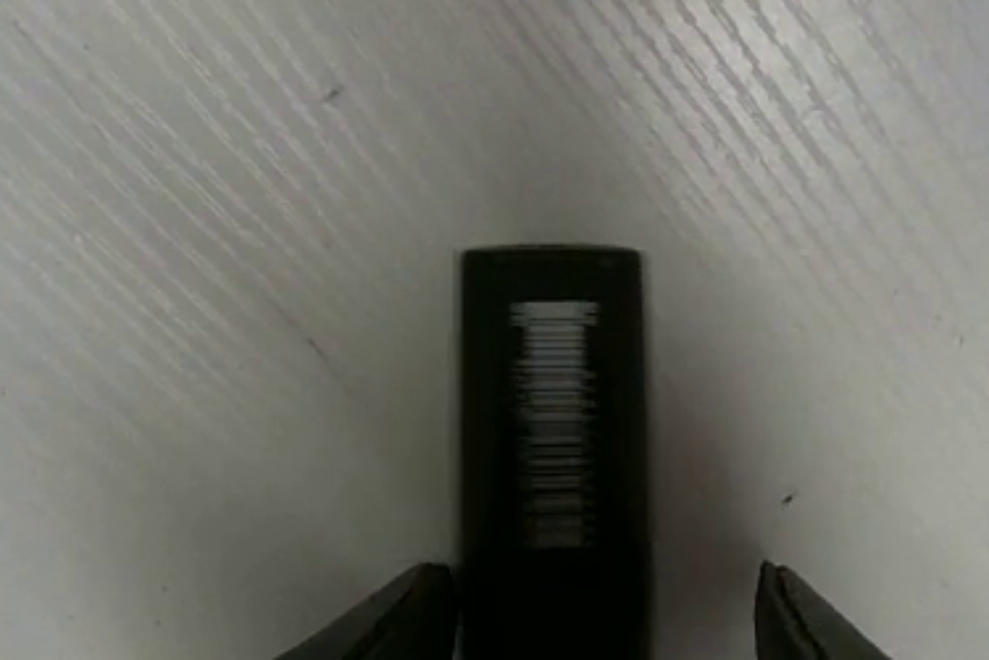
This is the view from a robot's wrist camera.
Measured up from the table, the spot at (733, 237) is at 0 millimeters.
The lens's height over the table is 139 millimeters.
